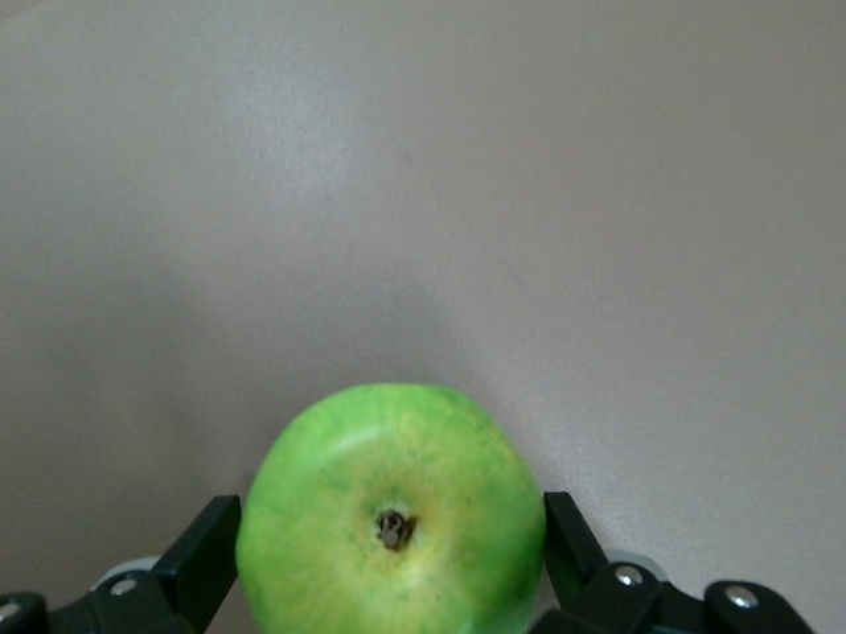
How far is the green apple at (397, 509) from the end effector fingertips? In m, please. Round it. About 0.05 m straight-line.
